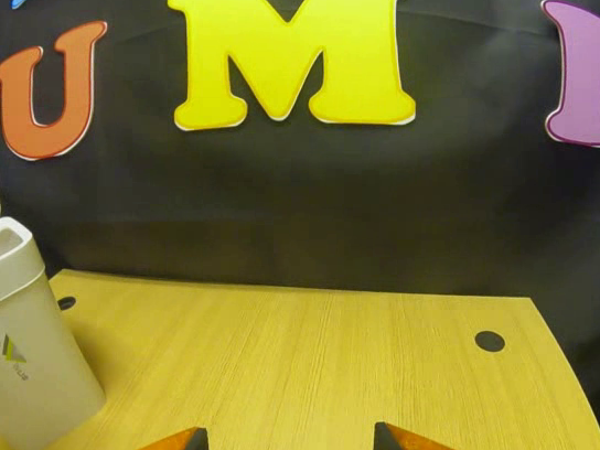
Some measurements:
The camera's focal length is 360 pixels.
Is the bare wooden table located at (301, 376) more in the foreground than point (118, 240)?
Yes
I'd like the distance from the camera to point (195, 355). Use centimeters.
Roughly 49.8 cm
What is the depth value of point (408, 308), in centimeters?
Roughly 60.5 cm
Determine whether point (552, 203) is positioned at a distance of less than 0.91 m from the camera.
Yes
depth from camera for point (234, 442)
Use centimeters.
Roughly 34.4 cm
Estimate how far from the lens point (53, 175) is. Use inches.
Roughly 23.4 in
